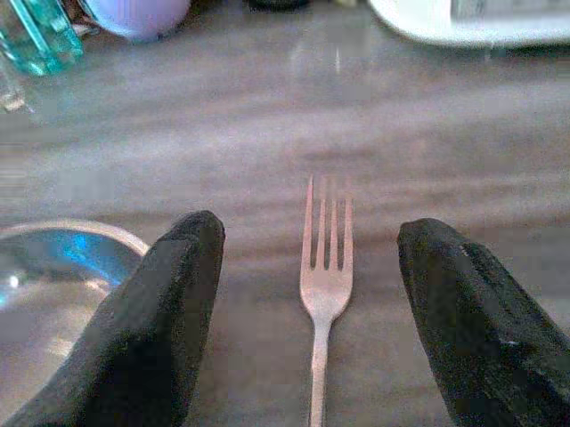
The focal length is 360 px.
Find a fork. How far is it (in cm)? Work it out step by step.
Pixel: (325, 286)
Edge pixels: (303, 302), (347, 302)
Apparent span = 347 - 303 = 44 px
Real span: about 1.9 cm
Distance = focal length * real span / apparent span = 360 * 1.9 / 44 = 15.5 cm
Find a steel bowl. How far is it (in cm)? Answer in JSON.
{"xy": [62, 266], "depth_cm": 15.8}
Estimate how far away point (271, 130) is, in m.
0.25
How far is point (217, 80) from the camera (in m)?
0.31
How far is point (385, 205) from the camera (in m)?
0.19
